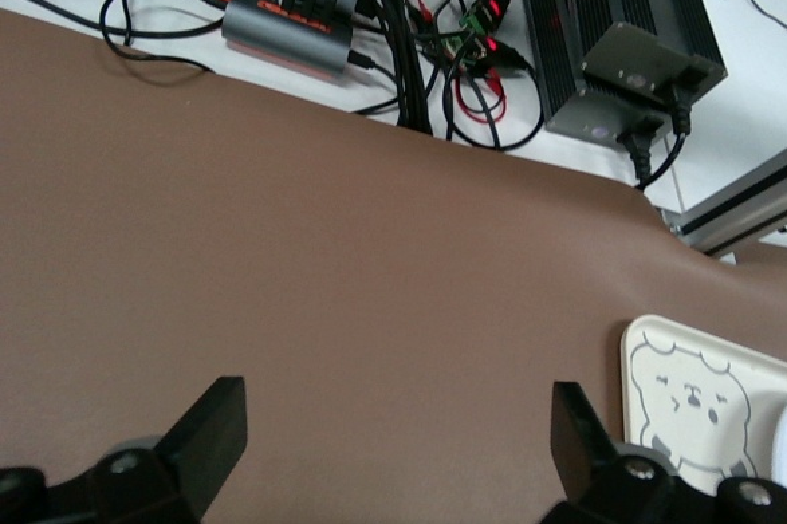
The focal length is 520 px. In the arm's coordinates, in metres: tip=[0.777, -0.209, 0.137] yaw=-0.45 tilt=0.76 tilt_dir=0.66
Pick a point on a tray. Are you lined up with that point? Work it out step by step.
Tray: at (707, 398)
Where the gripper would land if lowered straight down: (313, 467)
Gap right in the picture ≈ 0.295 m
Gap up in the picture ≈ 0.056 m
Picture right, in the arm's axes = (cos(yaw), sin(yaw)) = (cos(-0.45), sin(-0.45)) = (0.900, -0.435)
Picture up, in the arm's axes = (-sin(yaw), cos(yaw)) = (0.435, 0.900)
Move = gap right × picture right + gap up × picture up = 0.295 × (0.900, -0.435) + 0.056 × (0.435, 0.900) = (0.290, -0.078) m
Goal = tip + move = (0.777, -0.209) + (0.290, -0.078) = (1.067, -0.287) m
Length of the move = √(0.290² + (-0.078)²) = 0.300 m
Lined up (within 0.02 m)? 0.300 ≥ 0.02, so no
